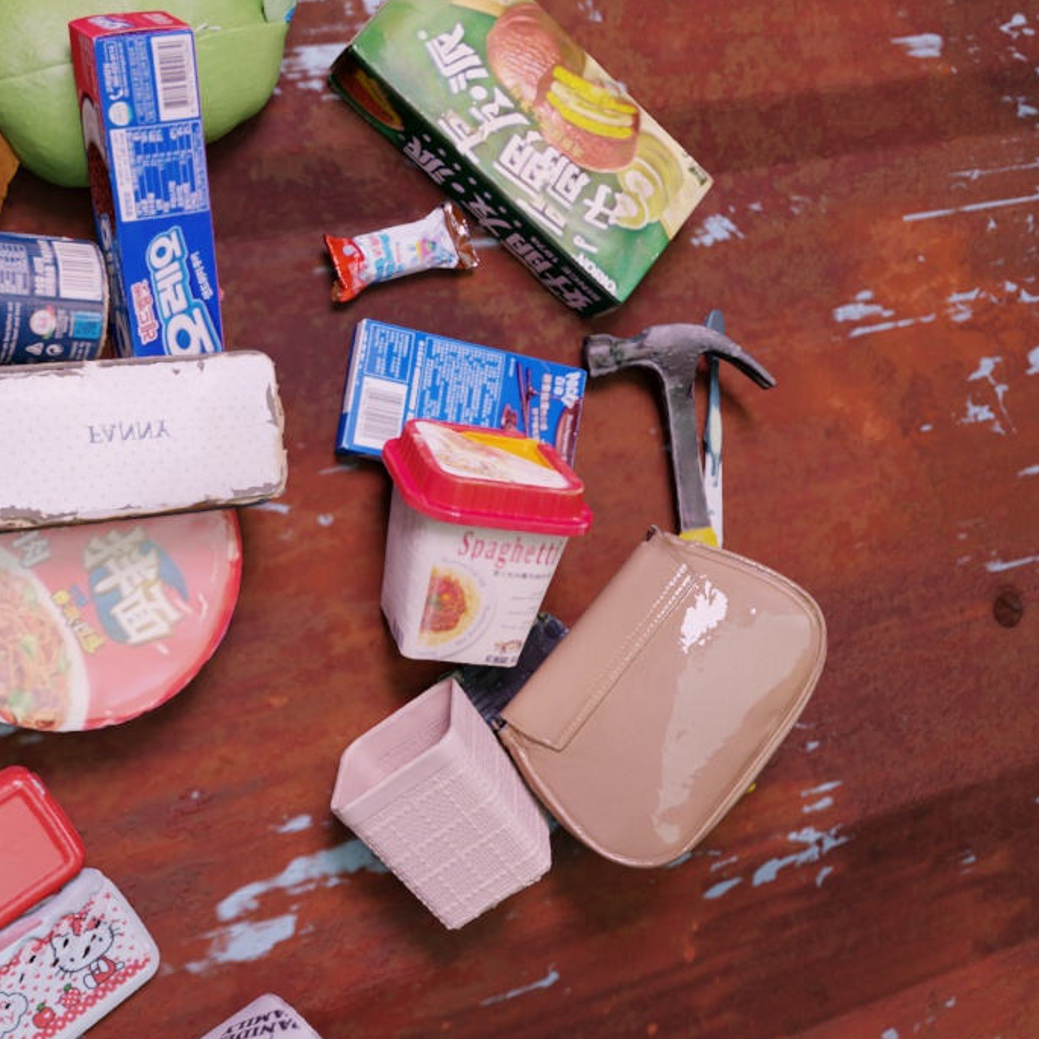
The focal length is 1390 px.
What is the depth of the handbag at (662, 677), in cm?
87.0
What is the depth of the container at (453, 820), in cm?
84.5
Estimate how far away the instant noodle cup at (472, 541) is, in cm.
84.8
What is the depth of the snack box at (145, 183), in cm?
77.8
